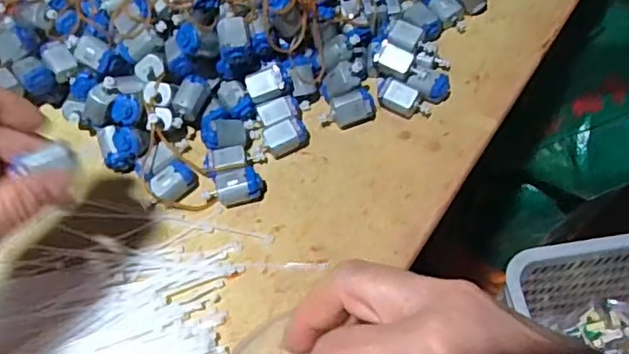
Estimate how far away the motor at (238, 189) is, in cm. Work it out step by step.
Edges: (212, 194), (264, 180)
Actual size ≈ 3.4 cm
Size in pixels = √((264 - 212)² + (194 - 180)²) = 54 px
Focal length ≈ 600 px
Depth = focal length × actual size / size in pixels = 600 × 3.4 / 54 = 37.8 cm
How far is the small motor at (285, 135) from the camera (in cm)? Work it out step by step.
Edges: (264, 146), (306, 127)
Actual size ≈ 3.0 cm
Size in pixels = √((306 - 264)² + (146 - 127)²) = 46 px
Depth = focal length × actual size / size in pixels = 600 × 3.0 / 46 = 39.1 cm
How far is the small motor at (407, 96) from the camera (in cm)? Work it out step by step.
Edges: (377, 87), (431, 113)
Actual size ≈ 4.0 cm
Size in pixels = √((431 - 377)² + (113 - 87)²) = 60 px
Depth = focal length × actual size / size in pixels = 600 × 4.0 / 60 = 40.0 cm
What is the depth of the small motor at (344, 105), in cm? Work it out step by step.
Edges: (319, 121), (373, 100)
Actual size ≈ 3.8 cm
Size in pixels = √((373 - 319)² + (121 - 100)²) = 58 px
Depth = focal length × actual size / size in pixels = 600 × 3.8 / 58 = 39.3 cm
